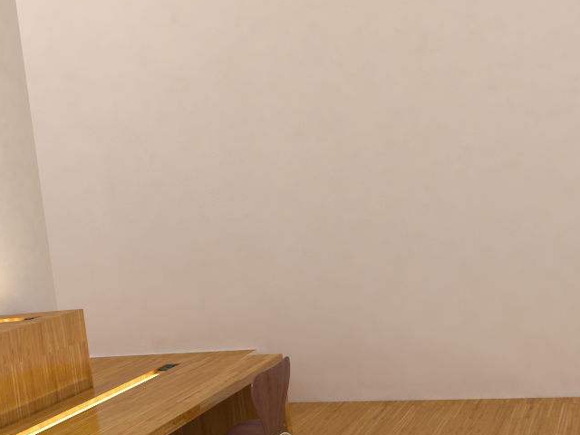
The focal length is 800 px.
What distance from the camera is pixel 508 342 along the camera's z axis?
4.89 m

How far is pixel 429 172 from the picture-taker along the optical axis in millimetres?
4988

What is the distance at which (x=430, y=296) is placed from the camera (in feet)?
16.6

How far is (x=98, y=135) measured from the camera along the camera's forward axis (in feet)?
19.4

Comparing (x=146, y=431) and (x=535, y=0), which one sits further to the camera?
(x=535, y=0)

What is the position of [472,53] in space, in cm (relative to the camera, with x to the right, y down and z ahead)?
(110, -99, 483)

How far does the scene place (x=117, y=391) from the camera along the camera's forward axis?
3818mm

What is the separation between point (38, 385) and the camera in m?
3.57

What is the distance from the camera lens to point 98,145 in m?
5.93

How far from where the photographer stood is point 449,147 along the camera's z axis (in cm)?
493

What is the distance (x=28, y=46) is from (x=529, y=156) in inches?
150

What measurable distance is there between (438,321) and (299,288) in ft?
3.09

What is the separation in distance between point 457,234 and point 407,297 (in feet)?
1.70

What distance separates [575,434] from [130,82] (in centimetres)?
371

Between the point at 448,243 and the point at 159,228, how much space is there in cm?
208

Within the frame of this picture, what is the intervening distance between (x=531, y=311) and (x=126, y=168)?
117 inches

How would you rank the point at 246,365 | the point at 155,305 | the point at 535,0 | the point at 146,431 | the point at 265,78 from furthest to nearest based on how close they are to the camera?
the point at 155,305 > the point at 265,78 > the point at 535,0 > the point at 246,365 > the point at 146,431

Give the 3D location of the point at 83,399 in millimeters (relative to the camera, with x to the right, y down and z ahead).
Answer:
(-936, 824, 3658)

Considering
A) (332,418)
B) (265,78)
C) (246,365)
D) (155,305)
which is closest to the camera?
(246,365)

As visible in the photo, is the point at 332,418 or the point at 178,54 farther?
the point at 178,54

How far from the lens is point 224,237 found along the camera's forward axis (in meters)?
5.58

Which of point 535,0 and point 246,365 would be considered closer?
point 246,365

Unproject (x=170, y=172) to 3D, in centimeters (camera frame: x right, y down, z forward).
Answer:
(-85, -32, 571)
